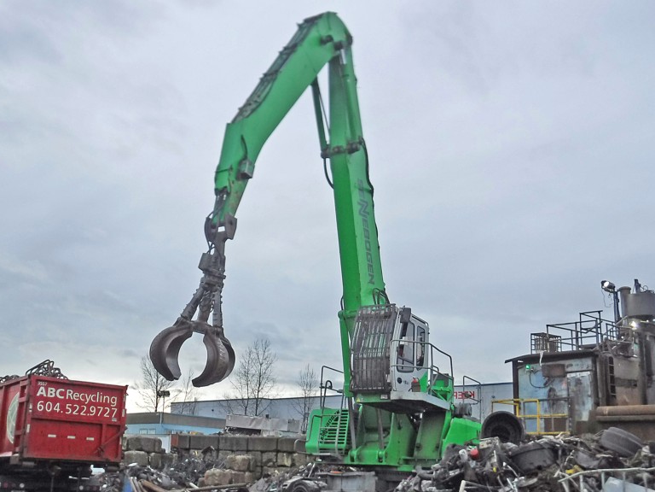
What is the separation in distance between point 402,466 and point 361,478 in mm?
873

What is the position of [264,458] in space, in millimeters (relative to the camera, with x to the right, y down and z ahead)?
(-1637, 5533, 20032)

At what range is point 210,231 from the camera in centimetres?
1330

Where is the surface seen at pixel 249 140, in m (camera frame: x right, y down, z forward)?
(-1.44, -1.95, 14.16)

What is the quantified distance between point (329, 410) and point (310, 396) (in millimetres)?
43175

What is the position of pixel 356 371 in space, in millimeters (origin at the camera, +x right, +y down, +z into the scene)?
(516, 2203, 13426)

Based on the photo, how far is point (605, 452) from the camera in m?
10.6

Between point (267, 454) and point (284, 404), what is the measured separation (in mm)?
48613

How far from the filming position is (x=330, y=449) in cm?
1409

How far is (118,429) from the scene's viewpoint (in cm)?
1485

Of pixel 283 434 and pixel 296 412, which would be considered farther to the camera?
pixel 296 412

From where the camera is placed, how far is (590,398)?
20.3 m

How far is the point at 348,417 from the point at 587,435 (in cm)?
441

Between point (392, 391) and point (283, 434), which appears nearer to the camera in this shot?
point (392, 391)

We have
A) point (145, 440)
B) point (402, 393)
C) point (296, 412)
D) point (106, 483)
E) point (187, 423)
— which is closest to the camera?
point (402, 393)

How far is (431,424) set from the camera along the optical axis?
13.8 meters

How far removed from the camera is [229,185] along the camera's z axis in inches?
536

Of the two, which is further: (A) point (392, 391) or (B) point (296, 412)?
(B) point (296, 412)

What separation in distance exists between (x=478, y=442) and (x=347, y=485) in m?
2.36

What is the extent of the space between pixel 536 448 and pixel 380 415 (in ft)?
12.3

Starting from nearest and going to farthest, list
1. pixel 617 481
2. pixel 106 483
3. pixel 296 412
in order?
pixel 617 481 → pixel 106 483 → pixel 296 412

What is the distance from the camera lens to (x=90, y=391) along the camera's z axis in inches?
574

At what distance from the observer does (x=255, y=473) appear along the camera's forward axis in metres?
19.8
